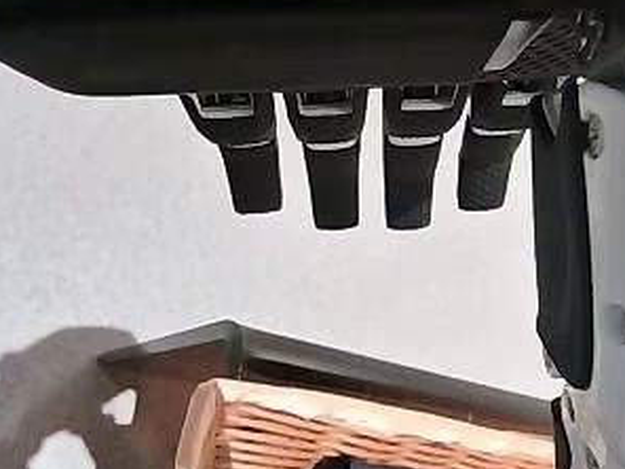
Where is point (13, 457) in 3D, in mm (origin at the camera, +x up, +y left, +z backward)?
(-167, 221, -519)

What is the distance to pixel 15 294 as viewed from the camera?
0.57 meters

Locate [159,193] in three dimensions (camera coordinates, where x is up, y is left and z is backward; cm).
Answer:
(3.8, 14.3, -66.1)

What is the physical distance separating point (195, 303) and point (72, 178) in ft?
0.50

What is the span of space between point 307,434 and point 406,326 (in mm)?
464

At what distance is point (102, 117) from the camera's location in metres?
0.66

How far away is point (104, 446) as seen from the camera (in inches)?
21.69

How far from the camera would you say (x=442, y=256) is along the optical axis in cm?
80.4

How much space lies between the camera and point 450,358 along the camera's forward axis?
753 mm

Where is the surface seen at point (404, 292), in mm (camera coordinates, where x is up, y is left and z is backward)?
(-66, -105, -757)

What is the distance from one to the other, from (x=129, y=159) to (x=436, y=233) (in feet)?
1.18

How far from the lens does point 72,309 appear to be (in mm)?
582

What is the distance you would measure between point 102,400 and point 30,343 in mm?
72

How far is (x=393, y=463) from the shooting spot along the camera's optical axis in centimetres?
30.7

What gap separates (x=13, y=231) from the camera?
585 millimetres

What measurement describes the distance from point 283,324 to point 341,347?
2.60 inches

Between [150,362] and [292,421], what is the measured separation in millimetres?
197

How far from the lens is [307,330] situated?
679mm
